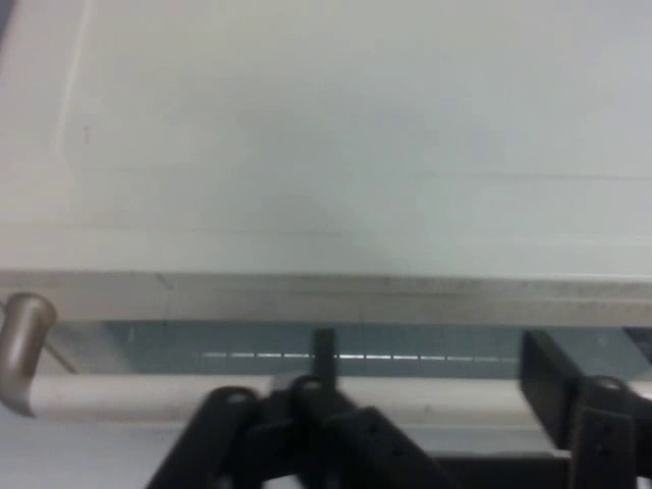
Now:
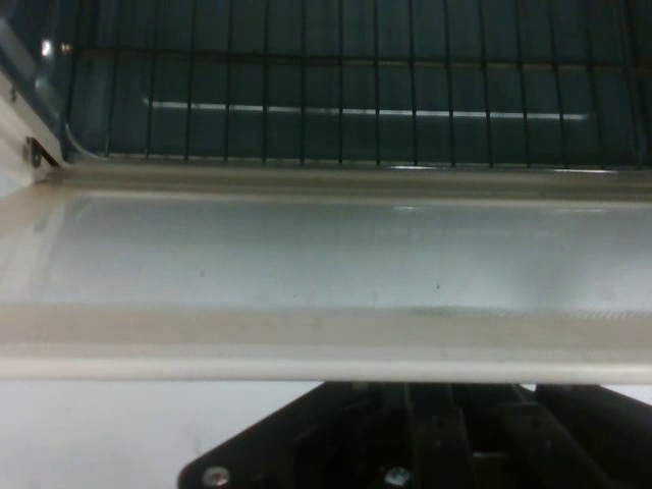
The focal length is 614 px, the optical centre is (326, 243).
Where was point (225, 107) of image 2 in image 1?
[256, 357]
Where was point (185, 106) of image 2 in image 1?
[227, 358]
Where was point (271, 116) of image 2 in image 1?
[290, 363]
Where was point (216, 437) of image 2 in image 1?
out of view
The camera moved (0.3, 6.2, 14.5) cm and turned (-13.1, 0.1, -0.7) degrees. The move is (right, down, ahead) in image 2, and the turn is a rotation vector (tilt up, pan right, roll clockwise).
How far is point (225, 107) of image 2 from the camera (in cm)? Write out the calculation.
Match in image 1: (256, 357)
Lens distortion: small
With the camera's turn undone = (256, 357) rotated by (13.1, -0.1, 0.7) degrees = (256, 214)
Disparity in y = 214 - 107 = 107 px
Pixels from centre = 214 - 243 = -29 px
Depth = (focal length * move down - pixels from centre * move ahead) / disparity = (614 * 6.2 - (-29) * 14.5) / 107 = (3806.8 - (-420.5)) / 107 = 4227.3 / 107 = 39.5 cm
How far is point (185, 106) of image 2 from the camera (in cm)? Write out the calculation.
Match in image 1: (227, 358)
Lens distortion: small
With the camera's turn undone = (227, 358) rotated by (13.1, -0.1, 0.7) degrees = (227, 215)
Disparity in y = 215 - 106 = 109 px
Pixels from centre = 215 - 243 = -28 px
Depth = (focal length * move down - pixels from centre * move ahead) / disparity = (614 * 6.2 - (-28) * 14.5) / 109 = (3806.8 - (-406)) / 109 = 4212.8 / 109 = 38.6 cm
